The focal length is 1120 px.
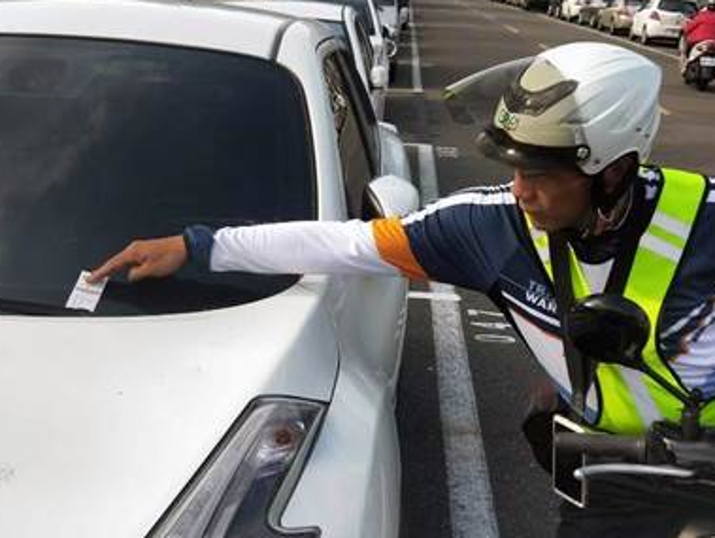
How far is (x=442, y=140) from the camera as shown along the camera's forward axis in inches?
524

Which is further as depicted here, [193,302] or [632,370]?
[193,302]

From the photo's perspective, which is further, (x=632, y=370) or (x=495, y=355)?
(x=495, y=355)

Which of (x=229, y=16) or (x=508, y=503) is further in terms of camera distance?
(x=508, y=503)

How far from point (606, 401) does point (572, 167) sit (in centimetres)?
44

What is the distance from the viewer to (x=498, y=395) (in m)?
5.30

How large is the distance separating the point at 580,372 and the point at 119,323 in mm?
941

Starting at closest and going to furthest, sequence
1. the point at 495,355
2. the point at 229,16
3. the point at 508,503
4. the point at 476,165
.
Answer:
the point at 229,16, the point at 508,503, the point at 495,355, the point at 476,165

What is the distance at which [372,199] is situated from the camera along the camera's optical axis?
3.13 meters

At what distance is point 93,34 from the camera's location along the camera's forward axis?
10.1 feet

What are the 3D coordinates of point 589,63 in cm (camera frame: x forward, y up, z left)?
(192, 34, -39)

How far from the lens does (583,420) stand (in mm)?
2089

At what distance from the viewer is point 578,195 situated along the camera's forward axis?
6.38 feet

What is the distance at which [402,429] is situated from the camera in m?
4.70

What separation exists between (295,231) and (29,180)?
2.55 feet

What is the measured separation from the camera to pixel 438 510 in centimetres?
402

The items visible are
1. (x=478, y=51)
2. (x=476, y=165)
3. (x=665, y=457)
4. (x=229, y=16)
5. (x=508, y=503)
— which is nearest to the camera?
(x=665, y=457)

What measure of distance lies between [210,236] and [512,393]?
320 cm

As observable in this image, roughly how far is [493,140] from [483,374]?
3704mm

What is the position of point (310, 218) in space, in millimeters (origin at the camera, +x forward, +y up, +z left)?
(2772, 125, 117)

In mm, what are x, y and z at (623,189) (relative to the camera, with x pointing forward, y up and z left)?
(1985, 136, -459)

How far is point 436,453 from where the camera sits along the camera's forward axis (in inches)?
178

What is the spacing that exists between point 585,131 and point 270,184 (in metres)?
1.17
